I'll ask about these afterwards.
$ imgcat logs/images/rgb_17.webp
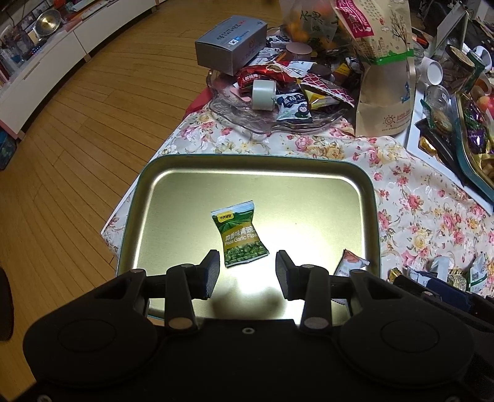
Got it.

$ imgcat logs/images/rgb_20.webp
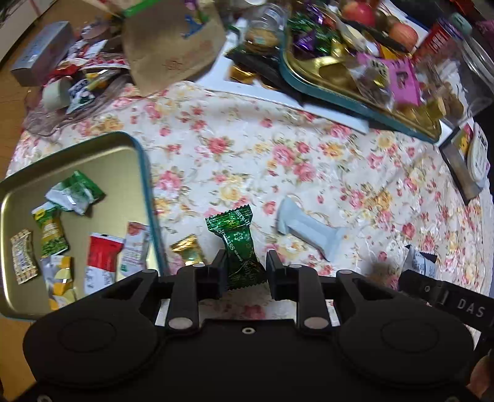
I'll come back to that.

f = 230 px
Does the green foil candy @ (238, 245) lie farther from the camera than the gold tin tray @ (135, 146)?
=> No
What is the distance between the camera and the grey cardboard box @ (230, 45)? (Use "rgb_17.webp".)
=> Approx. 29.2 cm
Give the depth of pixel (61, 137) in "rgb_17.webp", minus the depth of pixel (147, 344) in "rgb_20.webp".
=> 73.8 cm
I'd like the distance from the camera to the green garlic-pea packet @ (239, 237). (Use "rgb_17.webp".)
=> Approx. 25.3 cm
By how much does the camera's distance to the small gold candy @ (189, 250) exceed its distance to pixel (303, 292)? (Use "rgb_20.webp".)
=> Approx. 13.8 cm
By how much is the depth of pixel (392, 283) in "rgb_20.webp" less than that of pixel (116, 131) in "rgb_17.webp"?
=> 50.9 cm
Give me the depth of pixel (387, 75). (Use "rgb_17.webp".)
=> Approx. 23.7 cm
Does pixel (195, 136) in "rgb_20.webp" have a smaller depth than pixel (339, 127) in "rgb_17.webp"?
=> Yes
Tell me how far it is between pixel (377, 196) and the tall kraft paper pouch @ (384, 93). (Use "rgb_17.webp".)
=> Approx. 14.6 cm
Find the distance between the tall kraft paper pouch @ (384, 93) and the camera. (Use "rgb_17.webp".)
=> Approx. 25.5 cm
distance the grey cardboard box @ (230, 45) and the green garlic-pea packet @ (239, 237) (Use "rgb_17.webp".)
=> Approx. 28.0 cm
